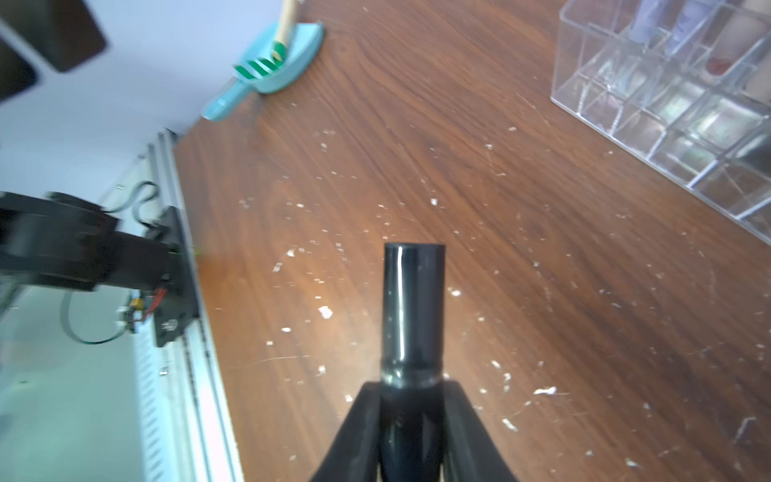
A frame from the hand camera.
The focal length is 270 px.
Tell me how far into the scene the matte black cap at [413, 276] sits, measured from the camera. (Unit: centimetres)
9.0 centimetres
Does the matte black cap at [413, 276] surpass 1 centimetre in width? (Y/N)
Y
